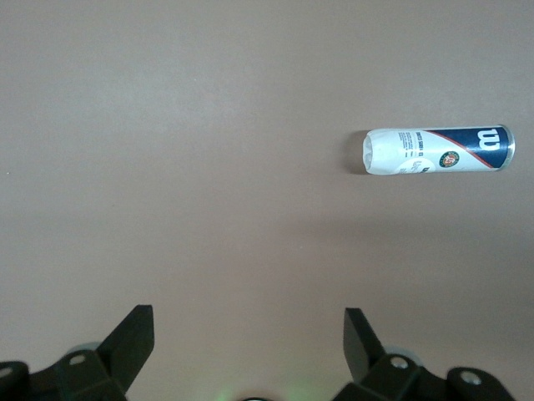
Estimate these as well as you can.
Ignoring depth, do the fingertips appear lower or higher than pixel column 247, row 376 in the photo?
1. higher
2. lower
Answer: 1.
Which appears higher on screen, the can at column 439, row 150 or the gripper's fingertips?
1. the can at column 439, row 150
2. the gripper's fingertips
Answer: 1.
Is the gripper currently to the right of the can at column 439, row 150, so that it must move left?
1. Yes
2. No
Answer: 2.
